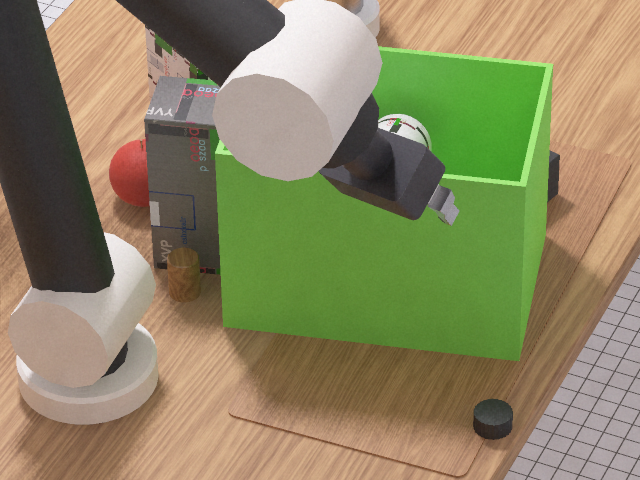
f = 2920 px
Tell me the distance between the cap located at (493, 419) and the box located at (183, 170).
0.41 meters.
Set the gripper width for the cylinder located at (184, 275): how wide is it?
0.03 meters.
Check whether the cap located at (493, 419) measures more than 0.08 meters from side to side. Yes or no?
No.
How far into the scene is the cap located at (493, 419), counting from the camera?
2.80 meters.
